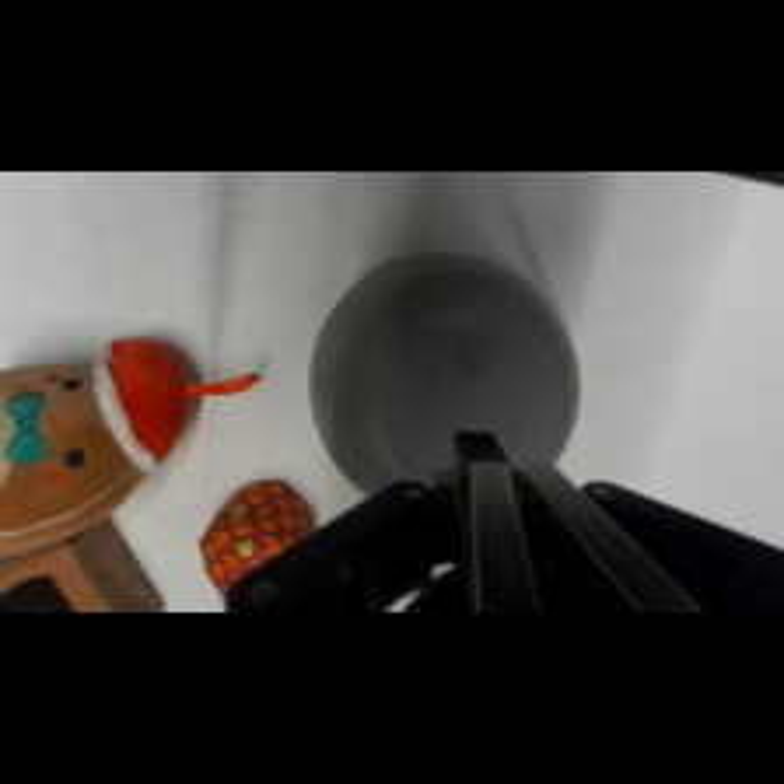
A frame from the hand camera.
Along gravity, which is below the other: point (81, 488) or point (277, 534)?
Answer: Of point (81, 488) and point (277, 534), point (277, 534) is lower.
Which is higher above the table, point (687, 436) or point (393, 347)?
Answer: The one that's higher is point (393, 347).
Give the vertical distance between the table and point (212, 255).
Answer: Point (212, 255) is 0.0 cm above the table.
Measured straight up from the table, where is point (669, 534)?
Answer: Point (669, 534) is 19.2 cm above the table.
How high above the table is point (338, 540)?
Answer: Relative to the table, the height of point (338, 540) is 18.9 cm.
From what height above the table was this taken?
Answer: The camera is 27.4 cm above the table.
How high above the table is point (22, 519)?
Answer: Relative to the table, the height of point (22, 519) is 7.8 cm.
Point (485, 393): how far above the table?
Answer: Measured up from the table, point (485, 393) is at 5.9 cm.
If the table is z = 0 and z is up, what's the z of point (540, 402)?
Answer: Point (540, 402) is 5.9 cm above the table.
